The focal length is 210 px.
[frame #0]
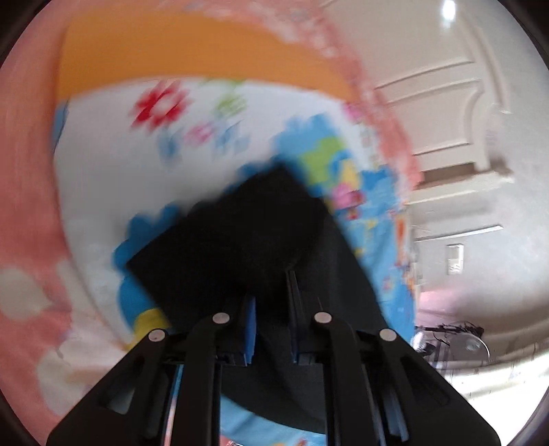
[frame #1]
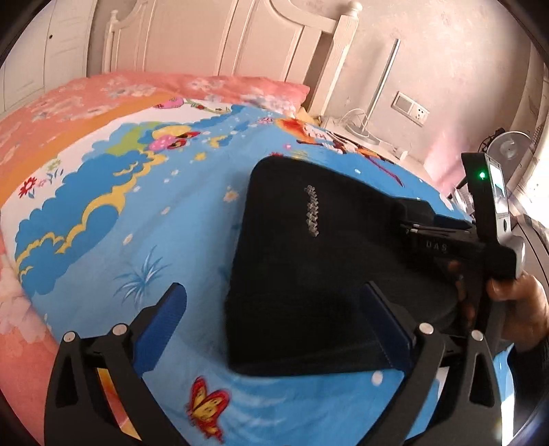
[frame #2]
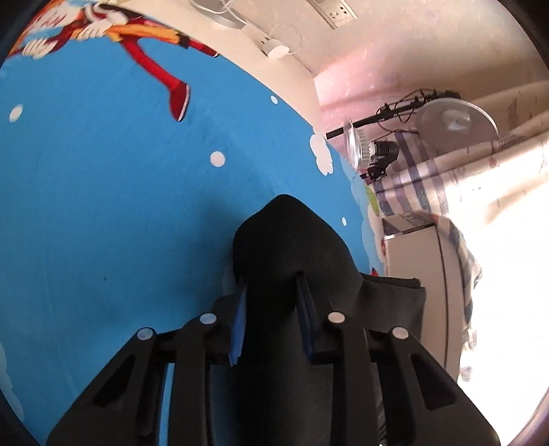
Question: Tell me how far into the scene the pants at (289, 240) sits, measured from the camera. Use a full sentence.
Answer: The range from the camera to the pants at (289, 240) is 11.0 cm.

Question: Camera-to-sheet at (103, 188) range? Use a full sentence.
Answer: The z-distance from the camera to the sheet at (103, 188) is 8.5 cm.

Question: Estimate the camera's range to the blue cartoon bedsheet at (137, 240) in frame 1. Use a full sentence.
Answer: In camera coordinates, the blue cartoon bedsheet at (137, 240) in frame 1 has a depth of 16.4 cm.

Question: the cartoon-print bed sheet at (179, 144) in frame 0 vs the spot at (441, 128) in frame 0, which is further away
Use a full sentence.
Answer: Between the cartoon-print bed sheet at (179, 144) in frame 0 and the spot at (441, 128) in frame 0, the object deeper in the scene is the spot at (441, 128) in frame 0.

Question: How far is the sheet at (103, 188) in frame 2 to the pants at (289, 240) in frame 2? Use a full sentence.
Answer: The segment joining the sheet at (103, 188) in frame 2 and the pants at (289, 240) in frame 2 has a length of 10.6 cm.

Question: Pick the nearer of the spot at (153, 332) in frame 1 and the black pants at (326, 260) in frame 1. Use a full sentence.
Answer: When the spot at (153, 332) in frame 1 and the black pants at (326, 260) in frame 1 are compared by distance to the camera, the closer is the spot at (153, 332) in frame 1.

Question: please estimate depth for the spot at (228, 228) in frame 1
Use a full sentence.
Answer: The spot at (228, 228) in frame 1 appears at a camera distance of 19.8 cm.

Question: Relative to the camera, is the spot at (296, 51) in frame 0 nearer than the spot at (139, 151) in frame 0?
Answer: nope

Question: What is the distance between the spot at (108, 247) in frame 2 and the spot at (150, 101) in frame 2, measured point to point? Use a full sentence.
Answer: The vector from the spot at (108, 247) in frame 2 to the spot at (150, 101) in frame 2 has a length of 10.6 cm.

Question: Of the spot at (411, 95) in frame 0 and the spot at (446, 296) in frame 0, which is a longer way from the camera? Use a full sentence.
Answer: Between the spot at (411, 95) in frame 0 and the spot at (446, 296) in frame 0, the more distant from the lens is the spot at (446, 296) in frame 0.

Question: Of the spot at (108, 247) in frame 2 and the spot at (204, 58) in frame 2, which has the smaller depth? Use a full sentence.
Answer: Between the spot at (108, 247) in frame 2 and the spot at (204, 58) in frame 2, the one that comes first in depth is the spot at (108, 247) in frame 2.

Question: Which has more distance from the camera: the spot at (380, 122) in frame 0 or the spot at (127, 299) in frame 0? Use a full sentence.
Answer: Comparing the spot at (380, 122) in frame 0 and the spot at (127, 299) in frame 0, the more distant object is the spot at (380, 122) in frame 0.

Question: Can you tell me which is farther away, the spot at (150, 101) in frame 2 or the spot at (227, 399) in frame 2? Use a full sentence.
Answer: When the spot at (150, 101) in frame 2 and the spot at (227, 399) in frame 2 are compared by camera distance, the farther is the spot at (150, 101) in frame 2.

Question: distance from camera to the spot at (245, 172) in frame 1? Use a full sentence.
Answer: The z-distance from the camera to the spot at (245, 172) in frame 1 is 27.5 cm.

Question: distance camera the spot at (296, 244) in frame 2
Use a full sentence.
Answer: Relative to the camera, the spot at (296, 244) in frame 2 sits at a depth of 11.0 cm.

